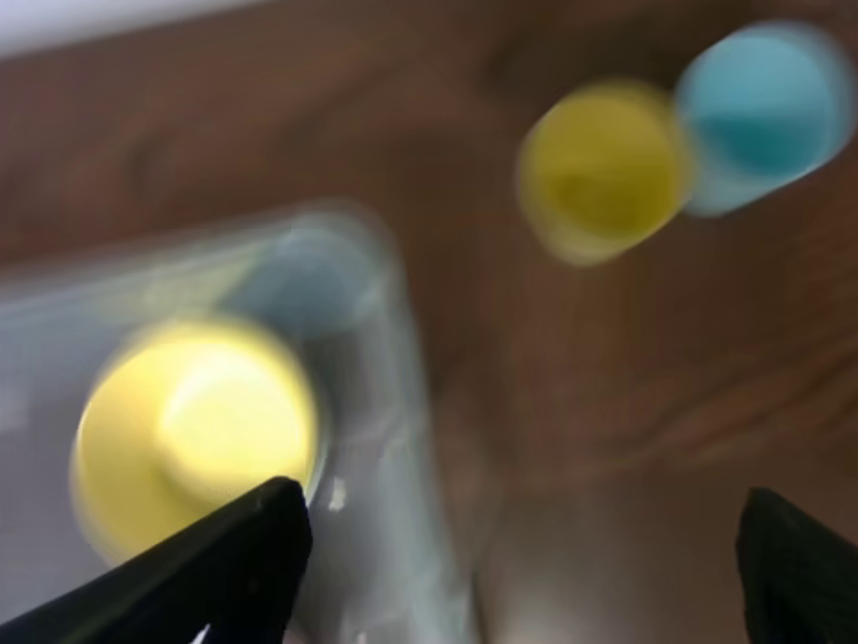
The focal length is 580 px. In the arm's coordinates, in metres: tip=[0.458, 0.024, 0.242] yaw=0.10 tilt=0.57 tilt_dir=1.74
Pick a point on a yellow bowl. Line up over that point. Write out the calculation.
Yellow bowl: pixel (201, 414)
Spot straight below the gripper: (535, 437)
Offset right in the image ≈ -0.167 m
Offset up in the image ≈ 0.014 m
Image right, in the arm's axes = (cos(yaw), sin(yaw)) = (cos(0.10), sin(0.10)) = (0.995, 0.100)
Image up, in the arm's axes = (-sin(yaw), cos(yaw)) = (-0.100, 0.995)
Move = offset right × image right + offset up × image up = -0.167 × (0.995, 0.100) + 0.014 × (-0.100, 0.995) = (-0.168, -0.003) m
Goal = tip + move = (0.458, 0.024) + (-0.168, -0.003) = (0.290, 0.021) m
Length of the move = √((-0.168)² + (-0.003)²) = 0.168 m
Already lined up (within 0.02 m)? 0.168 ≥ 0.02, so no
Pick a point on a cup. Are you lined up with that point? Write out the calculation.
Cup: pixel (767, 95)
Spot straight below the gripper: (535, 437)
Offset right in the image ≈ 0.120 m
Offset up in the image ≈ 0.176 m
Image right, in the arm's axes = (cos(yaw), sin(yaw)) = (cos(0.10), sin(0.10)) = (0.995, 0.100)
Image up, in the arm's axes = (-sin(yaw), cos(yaw)) = (-0.100, 0.995)
Move = offset right × image right + offset up × image up = 0.120 × (0.995, 0.100) + 0.176 × (-0.100, 0.995) = (0.102, 0.187) m
Goal = tip + move = (0.458, 0.024) + (0.102, 0.187) = (0.560, 0.211) m
Length of the move = √(0.102² + 0.187²) = 0.213 m
Lined up (within 0.02 m)? 0.213 ≥ 0.02, so no
